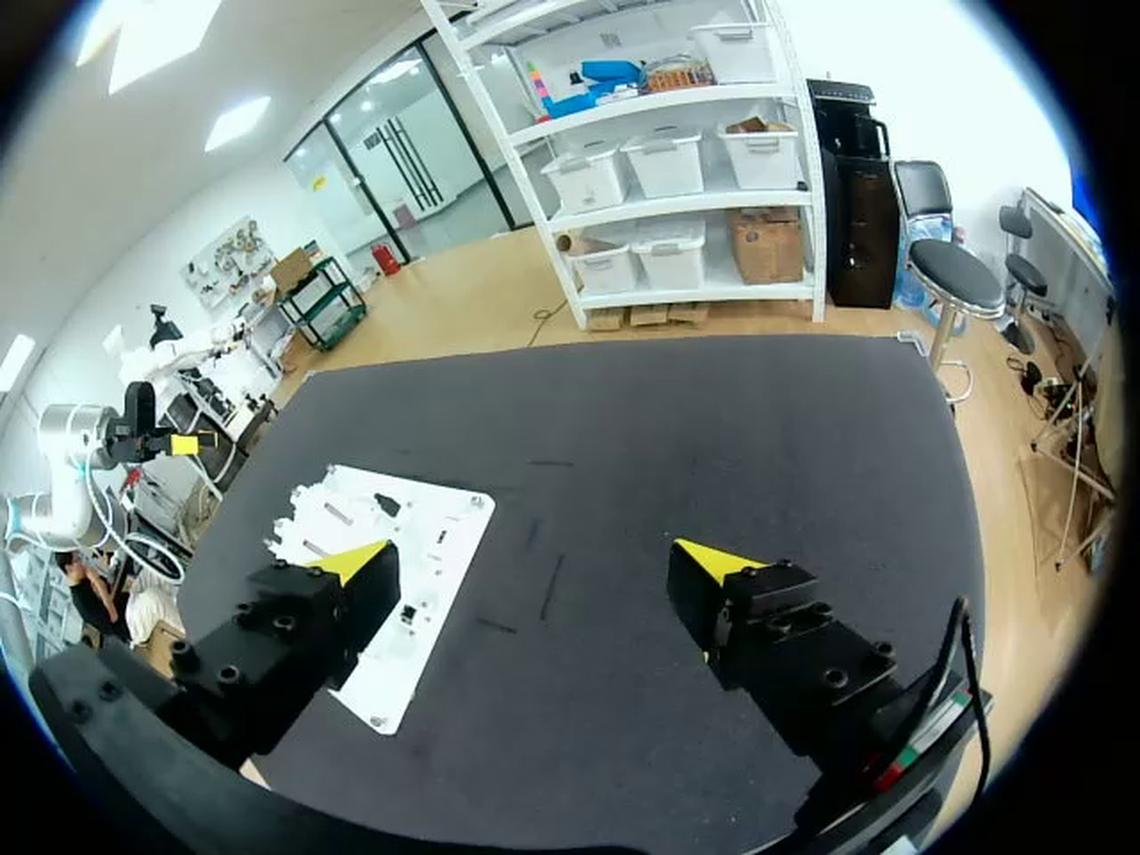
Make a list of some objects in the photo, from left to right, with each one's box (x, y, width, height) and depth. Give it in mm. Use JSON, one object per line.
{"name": "brown cardboard box", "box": [269, 249, 45, 45], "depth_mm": 2532}
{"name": "red fire extinguisher", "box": [370, 244, 31, 32], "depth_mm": 3207}
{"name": "white plastic bin", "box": [542, 141, 85, 73], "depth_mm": 1144}
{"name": "blue plastic object", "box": [542, 91, 56, 28], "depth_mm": 968}
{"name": "white plastic bin", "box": [566, 242, 72, 52], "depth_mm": 1446}
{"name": "brown cardboard box", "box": [588, 308, 37, 23], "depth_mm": 1630}
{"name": "white plastic bin", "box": [622, 126, 82, 72], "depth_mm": 1005}
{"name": "brown cardboard box", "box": [629, 305, 41, 21], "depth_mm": 1510}
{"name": "white plastic bin", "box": [632, 219, 73, 71], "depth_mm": 1266}
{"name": "brown cardboard box", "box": [668, 303, 41, 21], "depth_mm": 1436}
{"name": "white plastic bin", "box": [718, 126, 84, 63], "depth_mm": 835}
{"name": "brown cardboard box", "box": [729, 207, 74, 78], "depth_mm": 1099}

